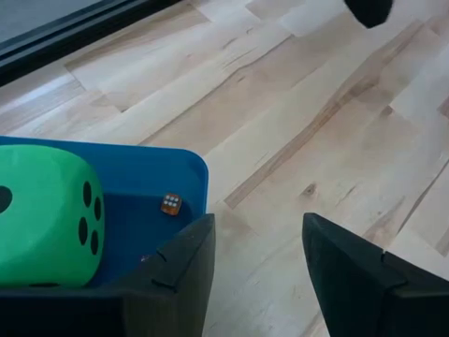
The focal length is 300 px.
Question: Assuming identical actual sizes, which would cover fewer pixels: the big green die located at x=18, y=207 or the orange-red die located at x=171, y=200?
Answer: the orange-red die

Question: Suppose the orange-red die located at x=171, y=200 and the big green die located at x=18, y=207 switched positions. On which side of the big green die located at x=18, y=207 would the orange-red die located at x=171, y=200 then be, right or left?
Answer: left

Question: To start with the rightmost of the two items in the image, which should the arm pick up, the big green die located at x=18, y=207 or the orange-red die located at x=171, y=200?
Answer: the orange-red die

Question: Towing the orange-red die located at x=171, y=200 and the big green die located at x=18, y=207 away from the lens together, is the orange-red die located at x=171, y=200 the trailing one?
Answer: no

